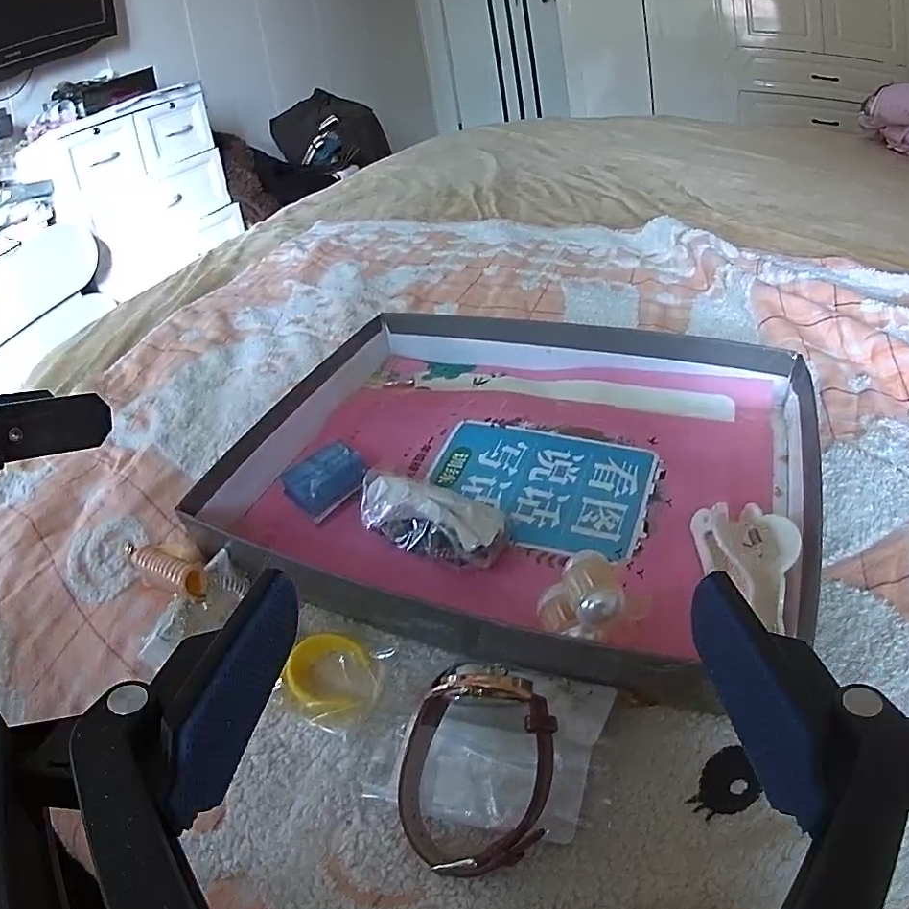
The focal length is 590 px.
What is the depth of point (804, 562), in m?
0.22
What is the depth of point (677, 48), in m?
2.12
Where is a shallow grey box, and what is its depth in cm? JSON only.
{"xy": [280, 420], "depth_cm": 35.3}
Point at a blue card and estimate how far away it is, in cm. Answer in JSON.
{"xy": [323, 477], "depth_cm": 30.7}
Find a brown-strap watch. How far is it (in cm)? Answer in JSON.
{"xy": [477, 756], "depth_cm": 19.1}
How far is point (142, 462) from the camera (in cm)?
37.0
